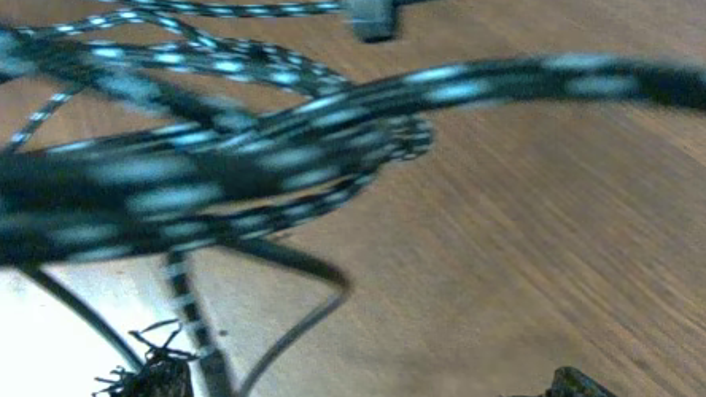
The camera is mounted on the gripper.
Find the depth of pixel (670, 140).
24.9 centimeters
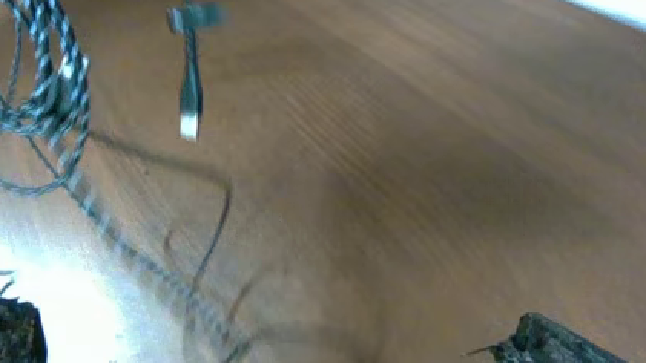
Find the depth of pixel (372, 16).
51.3 centimeters
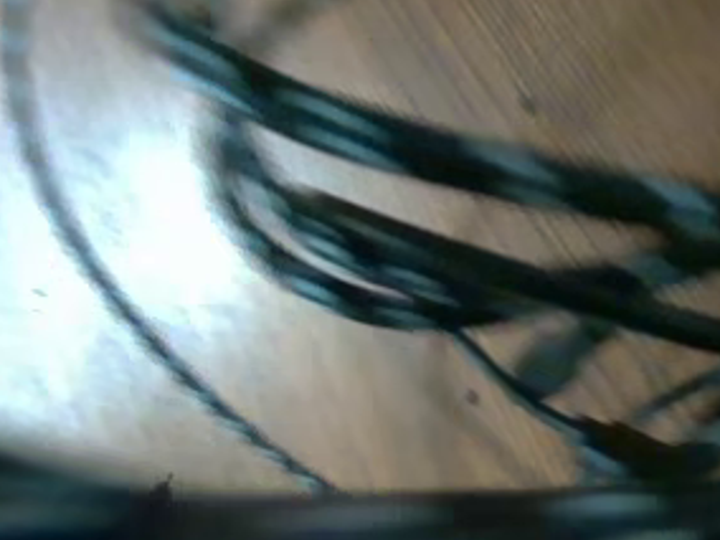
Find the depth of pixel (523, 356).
21.8 centimeters
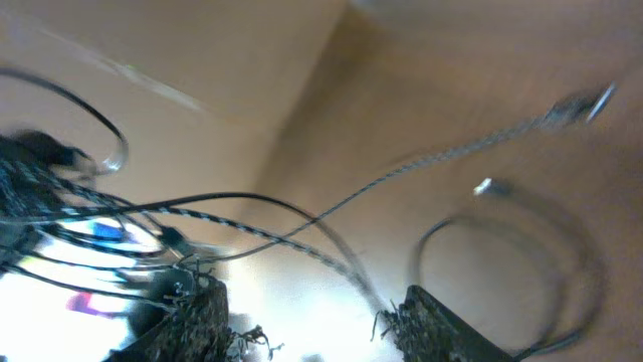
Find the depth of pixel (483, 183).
31.9 centimeters
